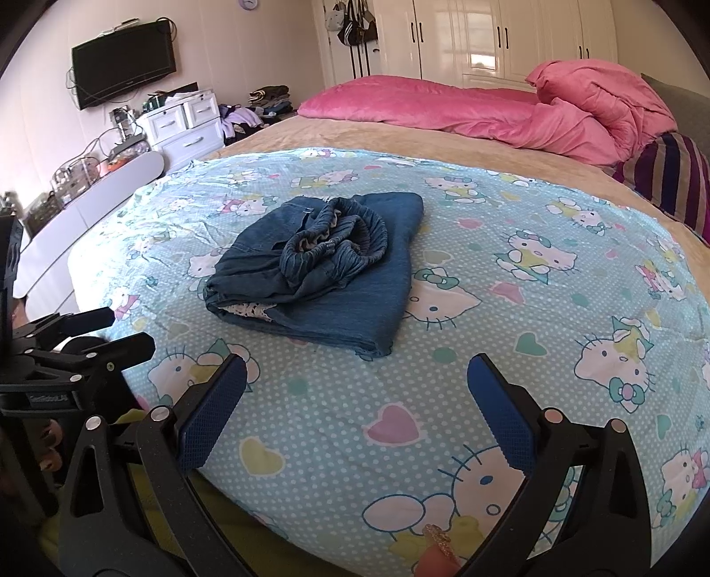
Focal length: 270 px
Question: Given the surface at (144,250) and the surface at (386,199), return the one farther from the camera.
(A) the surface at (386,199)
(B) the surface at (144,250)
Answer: (B) the surface at (144,250)

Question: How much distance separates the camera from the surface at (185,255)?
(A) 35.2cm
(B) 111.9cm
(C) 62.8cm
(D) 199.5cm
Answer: (A) 35.2cm

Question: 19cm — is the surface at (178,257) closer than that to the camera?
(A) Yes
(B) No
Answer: (B) No

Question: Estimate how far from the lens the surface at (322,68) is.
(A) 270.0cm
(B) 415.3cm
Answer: (A) 270.0cm

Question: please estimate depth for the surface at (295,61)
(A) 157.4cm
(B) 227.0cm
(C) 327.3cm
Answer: (B) 227.0cm

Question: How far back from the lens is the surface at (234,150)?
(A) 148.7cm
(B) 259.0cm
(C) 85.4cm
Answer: (C) 85.4cm

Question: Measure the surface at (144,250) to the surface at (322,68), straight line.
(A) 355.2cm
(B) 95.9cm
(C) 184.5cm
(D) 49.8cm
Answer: (A) 355.2cm

